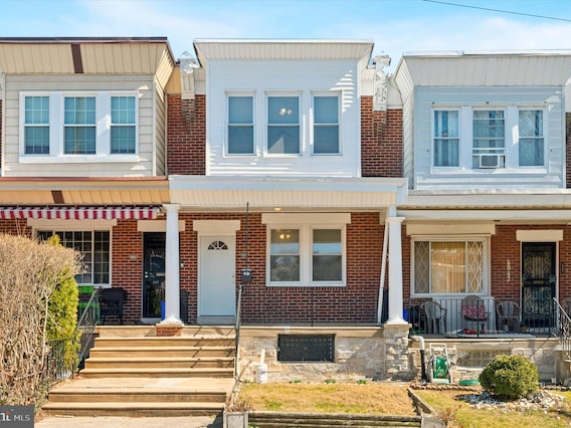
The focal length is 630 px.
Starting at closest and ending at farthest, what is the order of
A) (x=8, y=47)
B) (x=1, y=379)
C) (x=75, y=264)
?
(x=1, y=379) < (x=75, y=264) < (x=8, y=47)

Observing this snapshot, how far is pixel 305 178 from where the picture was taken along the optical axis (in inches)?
547

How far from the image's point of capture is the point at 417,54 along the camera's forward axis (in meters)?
15.0

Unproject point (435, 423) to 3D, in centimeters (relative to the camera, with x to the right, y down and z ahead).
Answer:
(222, 310, 930)

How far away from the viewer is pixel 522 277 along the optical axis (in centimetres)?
1657

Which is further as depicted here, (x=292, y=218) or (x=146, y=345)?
(x=292, y=218)

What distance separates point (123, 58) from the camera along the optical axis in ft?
48.7

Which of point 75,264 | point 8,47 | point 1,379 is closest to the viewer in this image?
point 1,379

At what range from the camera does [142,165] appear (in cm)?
1499

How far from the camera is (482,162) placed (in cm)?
1528

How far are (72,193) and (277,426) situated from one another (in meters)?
7.63

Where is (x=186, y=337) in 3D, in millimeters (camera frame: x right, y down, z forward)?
(-2146, 2669, 13628)

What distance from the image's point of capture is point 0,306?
10367 mm

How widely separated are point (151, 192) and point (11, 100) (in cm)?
422

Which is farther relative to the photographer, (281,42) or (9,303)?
(281,42)

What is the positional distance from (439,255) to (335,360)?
15.2 feet

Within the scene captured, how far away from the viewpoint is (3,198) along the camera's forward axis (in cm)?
1430

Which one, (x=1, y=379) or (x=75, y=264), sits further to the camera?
(x=75, y=264)

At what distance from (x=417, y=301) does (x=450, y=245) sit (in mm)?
1770

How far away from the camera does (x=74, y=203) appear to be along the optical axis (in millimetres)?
14484

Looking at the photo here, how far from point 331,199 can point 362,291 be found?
323 centimetres

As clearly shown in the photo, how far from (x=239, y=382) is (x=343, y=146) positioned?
598cm

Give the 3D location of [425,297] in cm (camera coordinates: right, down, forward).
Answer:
(366, 219, 1642)
